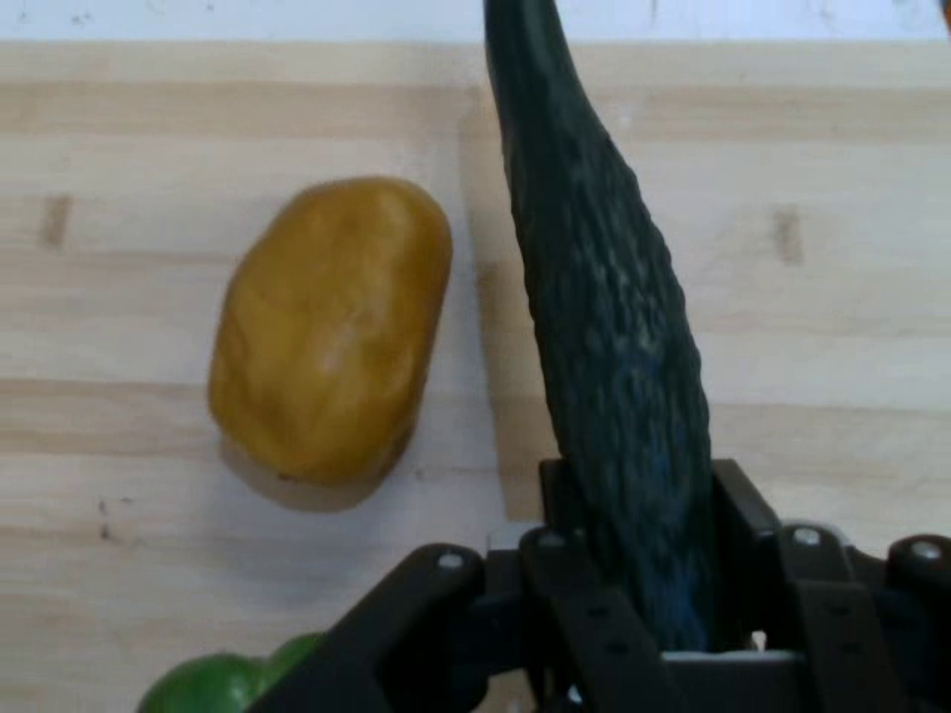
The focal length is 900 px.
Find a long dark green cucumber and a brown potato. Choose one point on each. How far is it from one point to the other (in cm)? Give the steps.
Long dark green cucumber: at (609, 326), depth ~ 16.6 cm
Brown potato: at (329, 329), depth ~ 23.4 cm
Gap across the image ~ 6.3 cm
Depth gap = 23.4 - 16.6 = 6.8 cm
Distance = sqrt(gap across the image**2 + depth gap**2) = sqrt(6.3**2 + 6.8**2) = 9.3 cm
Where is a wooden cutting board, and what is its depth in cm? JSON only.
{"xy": [832, 296], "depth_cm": 28.7}
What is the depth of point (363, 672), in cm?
10.6
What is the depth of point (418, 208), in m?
0.255
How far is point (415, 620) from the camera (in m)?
0.118
